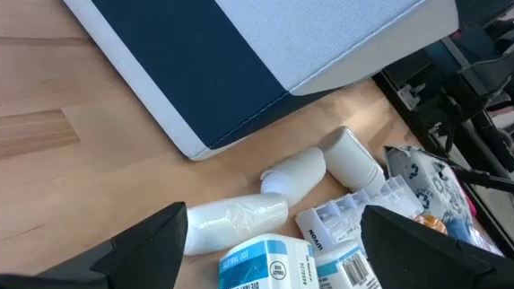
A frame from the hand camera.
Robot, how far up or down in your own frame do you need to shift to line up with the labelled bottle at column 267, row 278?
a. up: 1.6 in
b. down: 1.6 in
b
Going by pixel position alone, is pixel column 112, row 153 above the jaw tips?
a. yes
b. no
a
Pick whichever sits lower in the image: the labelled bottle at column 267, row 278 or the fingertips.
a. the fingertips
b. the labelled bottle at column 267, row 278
b
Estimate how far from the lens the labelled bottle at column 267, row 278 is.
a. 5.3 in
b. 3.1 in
a
